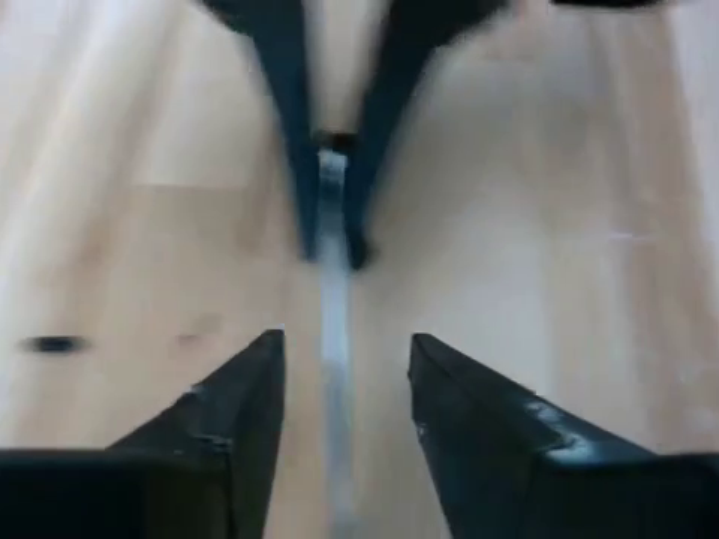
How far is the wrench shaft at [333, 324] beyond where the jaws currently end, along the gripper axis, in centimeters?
2.8 cm
